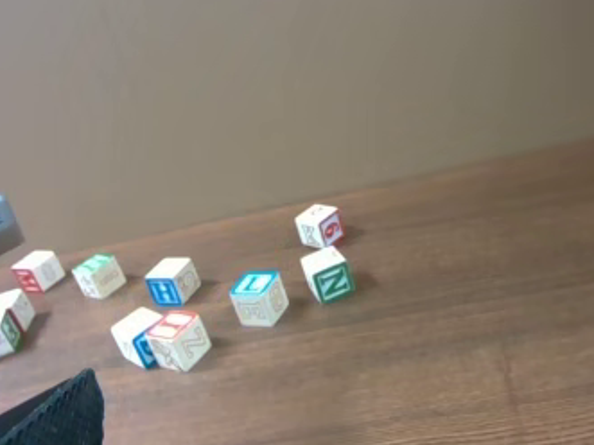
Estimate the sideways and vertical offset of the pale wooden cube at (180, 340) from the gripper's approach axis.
Aligning the claw with the pale wooden cube at (180, 340) in the gripper frame takes 5.8 inches to the left and 7.6 inches down.

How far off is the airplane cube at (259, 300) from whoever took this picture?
The airplane cube at (259, 300) sits about 17.2 inches away.

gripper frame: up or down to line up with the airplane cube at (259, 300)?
In the gripper's frame, the vertical direction toward the airplane cube at (259, 300) is down.

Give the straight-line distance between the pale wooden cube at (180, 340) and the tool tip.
14.0 inches.

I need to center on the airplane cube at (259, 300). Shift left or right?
Should be left.

